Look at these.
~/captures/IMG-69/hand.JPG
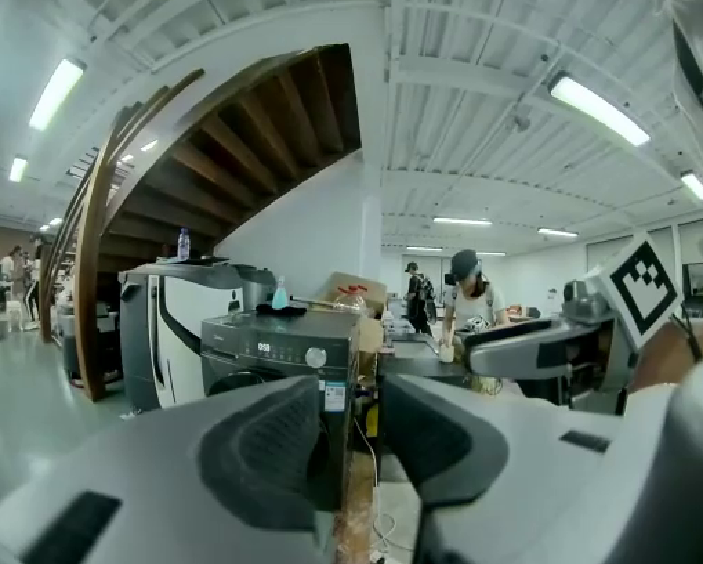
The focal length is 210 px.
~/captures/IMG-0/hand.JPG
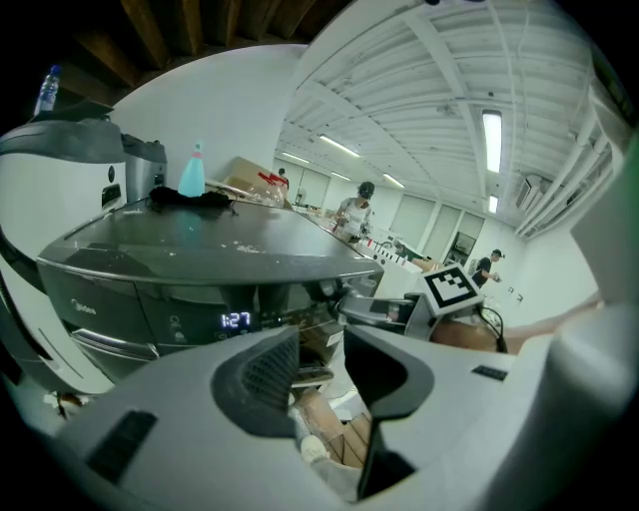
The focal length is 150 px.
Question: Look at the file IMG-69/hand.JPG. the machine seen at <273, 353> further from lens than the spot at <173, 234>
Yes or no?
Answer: No.

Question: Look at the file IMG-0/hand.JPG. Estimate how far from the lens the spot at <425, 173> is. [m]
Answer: It's 3.31 meters away.

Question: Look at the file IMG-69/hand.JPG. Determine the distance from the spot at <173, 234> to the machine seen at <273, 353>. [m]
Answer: Roughly 1.96 meters in a straight line.

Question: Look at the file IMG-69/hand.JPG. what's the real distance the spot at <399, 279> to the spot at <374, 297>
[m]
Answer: Just about 3.65 meters.

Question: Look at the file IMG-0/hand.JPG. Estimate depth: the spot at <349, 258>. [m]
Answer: About 0.30 meters.

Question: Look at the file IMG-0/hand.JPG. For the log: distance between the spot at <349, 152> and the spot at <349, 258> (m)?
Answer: They're about 4.10 meters apart.

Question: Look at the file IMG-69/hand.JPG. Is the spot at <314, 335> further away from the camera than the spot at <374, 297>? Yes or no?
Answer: No.

